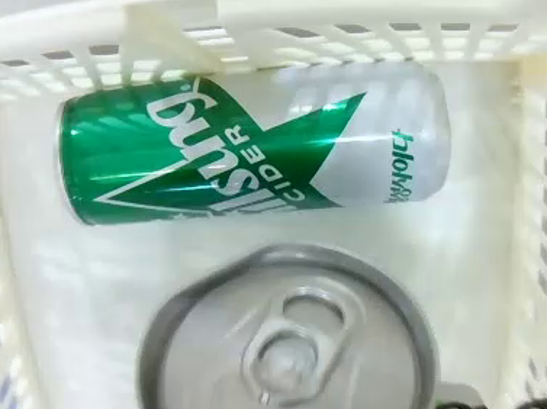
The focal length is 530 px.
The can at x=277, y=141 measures 4.8 centimeters across.
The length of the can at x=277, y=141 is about 13.5 centimeters.
